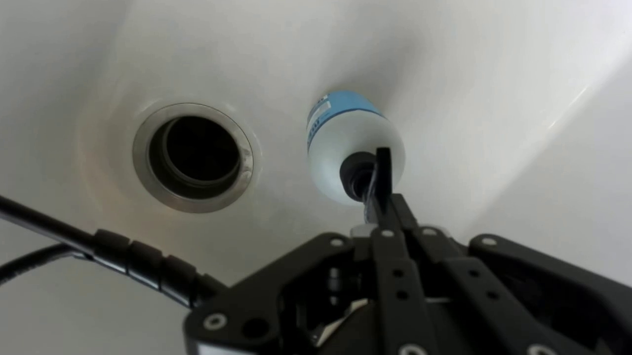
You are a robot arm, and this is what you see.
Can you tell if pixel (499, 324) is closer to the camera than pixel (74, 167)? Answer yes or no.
yes
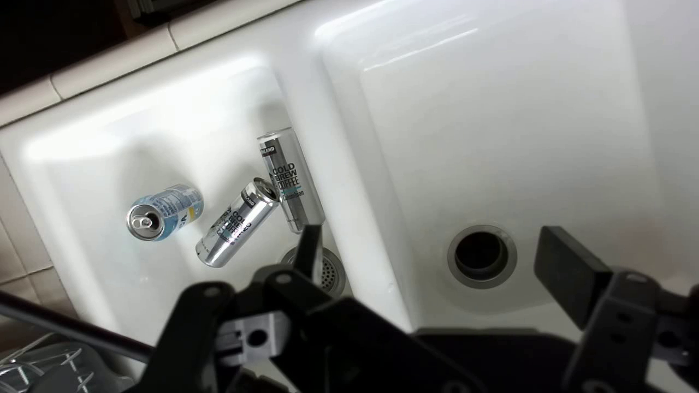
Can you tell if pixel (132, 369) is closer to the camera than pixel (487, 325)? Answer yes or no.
yes
